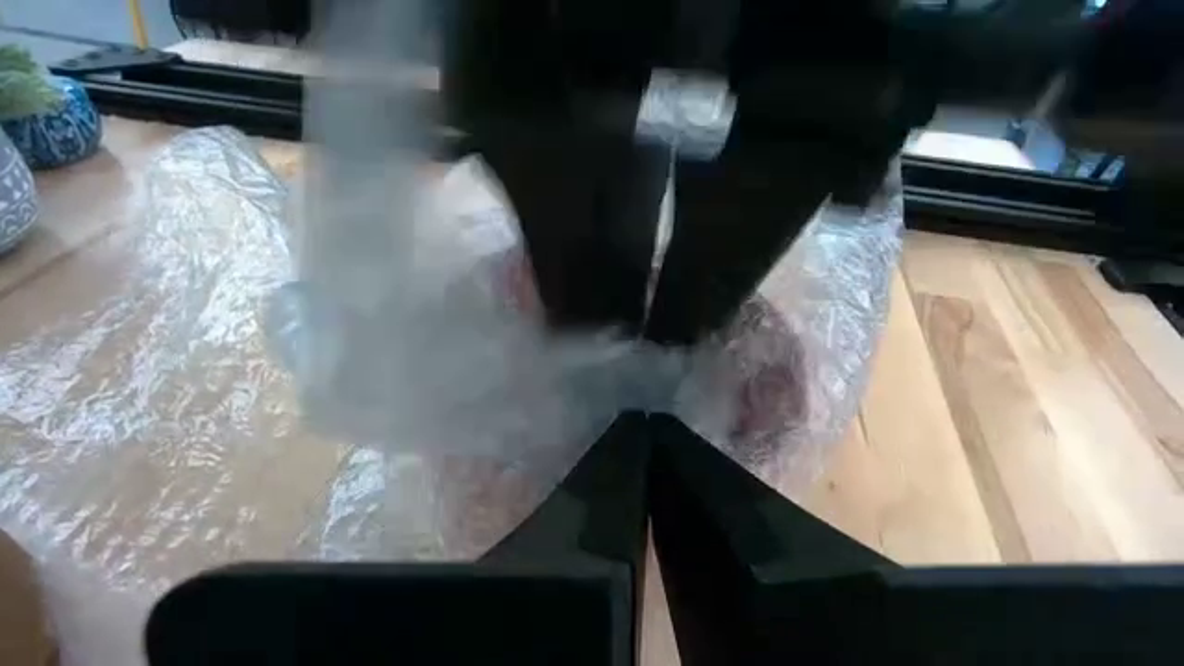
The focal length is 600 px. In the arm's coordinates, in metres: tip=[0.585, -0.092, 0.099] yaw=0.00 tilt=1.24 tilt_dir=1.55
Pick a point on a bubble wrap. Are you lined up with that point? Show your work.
Bubble wrap: at (620, 378)
Going straight down, the gripper lands at: (611, 662)
Gap right in the image ≈ -0.005 m
Gap up in the image ≈ 0.018 m
Image right, in the arm's axes = (cos(yaw), sin(yaw)) = (cos(0.00), sin(0.00)) = (1.000, 0.000)
Image up, in the arm's axes = (-sin(yaw), cos(yaw)) = (0.000, 1.000)
Move = gap right × image right + gap up × image up = -0.005 × (1.000, 0.000) + 0.018 × (0.000, 1.000) = (-0.005, 0.018) m
Target = tip + move = (0.585, -0.092) + (-0.005, 0.018) = (0.580, -0.074) m
Length of the move = √((-0.005)² + 0.018²) = 0.019 m
Lined up (within 0.02 m)? 0.019 < 0.02, so yes
